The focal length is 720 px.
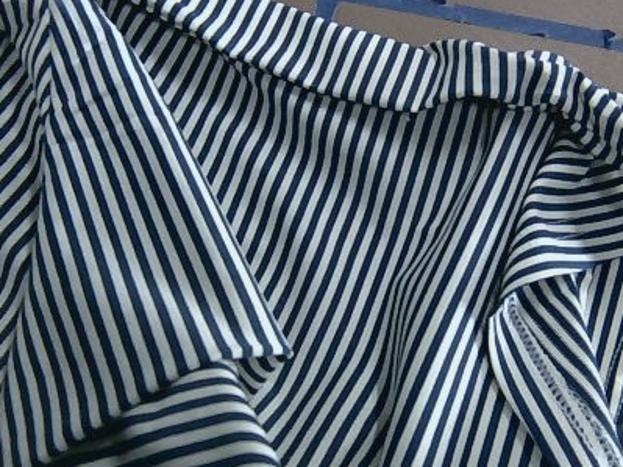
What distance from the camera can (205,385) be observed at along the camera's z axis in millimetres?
210

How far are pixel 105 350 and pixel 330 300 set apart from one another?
0.086 metres

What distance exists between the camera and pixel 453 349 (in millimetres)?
239

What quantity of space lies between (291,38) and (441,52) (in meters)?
0.061

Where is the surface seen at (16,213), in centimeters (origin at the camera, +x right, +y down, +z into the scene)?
(-10.5, -0.7, 26.3)

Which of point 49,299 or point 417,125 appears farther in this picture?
point 417,125

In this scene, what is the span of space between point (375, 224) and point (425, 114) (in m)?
0.048

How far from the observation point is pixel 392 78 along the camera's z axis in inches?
11.33

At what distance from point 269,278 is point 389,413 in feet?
0.227

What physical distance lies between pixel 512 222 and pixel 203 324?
0.395 ft

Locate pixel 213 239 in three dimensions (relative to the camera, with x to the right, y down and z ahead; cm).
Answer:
(-3.1, 0.2, 23.0)

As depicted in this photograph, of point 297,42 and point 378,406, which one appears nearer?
point 378,406

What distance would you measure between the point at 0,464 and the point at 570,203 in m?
0.216

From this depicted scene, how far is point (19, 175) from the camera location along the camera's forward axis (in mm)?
268

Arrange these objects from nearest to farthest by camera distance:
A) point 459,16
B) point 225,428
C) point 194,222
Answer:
point 225,428, point 194,222, point 459,16

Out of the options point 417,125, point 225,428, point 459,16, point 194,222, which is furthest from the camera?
point 459,16

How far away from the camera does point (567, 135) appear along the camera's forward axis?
27.4 cm

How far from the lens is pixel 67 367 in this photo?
22.5 cm

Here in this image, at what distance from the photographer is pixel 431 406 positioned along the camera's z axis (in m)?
0.230

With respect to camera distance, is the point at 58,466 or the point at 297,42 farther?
the point at 297,42

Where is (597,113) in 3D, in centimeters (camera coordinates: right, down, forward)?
(10.5, -4.4, 26.3)

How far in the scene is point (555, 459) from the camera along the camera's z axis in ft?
0.725

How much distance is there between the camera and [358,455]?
24.8 centimetres
